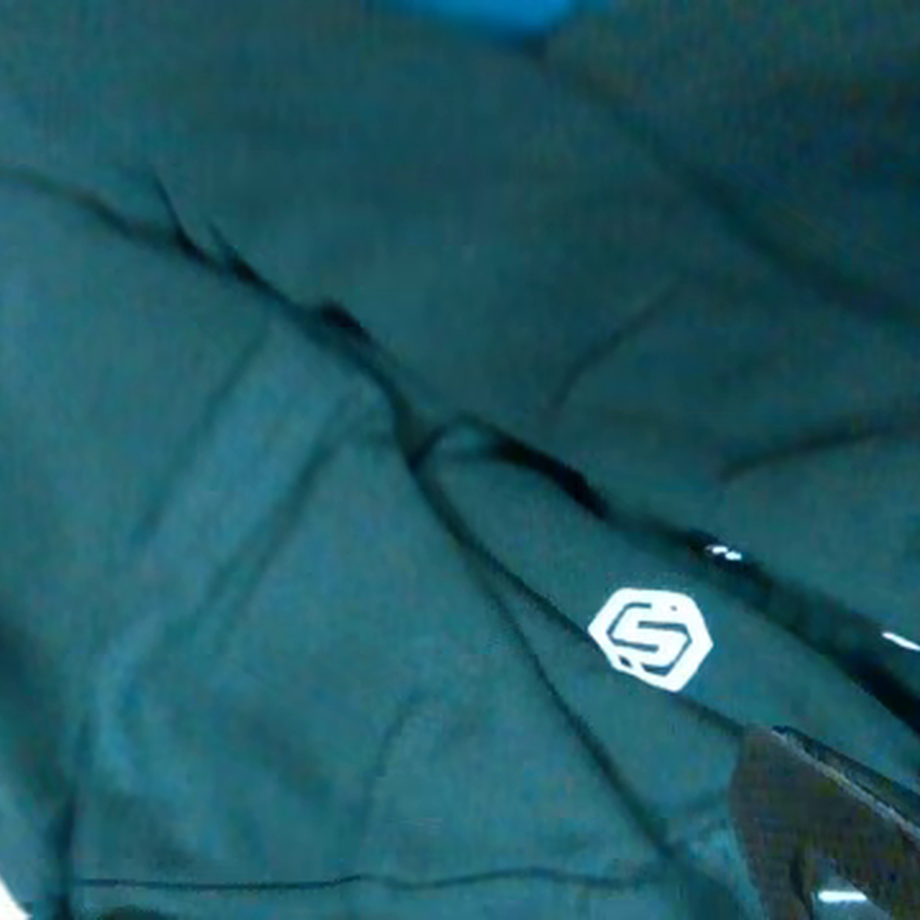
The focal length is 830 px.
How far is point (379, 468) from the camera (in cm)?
19.6
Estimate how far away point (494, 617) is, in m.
0.18
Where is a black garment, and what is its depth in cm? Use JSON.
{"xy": [267, 336], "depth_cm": 21.0}
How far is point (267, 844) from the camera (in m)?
0.22
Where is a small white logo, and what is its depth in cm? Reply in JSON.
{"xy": [647, 629], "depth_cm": 17.2}
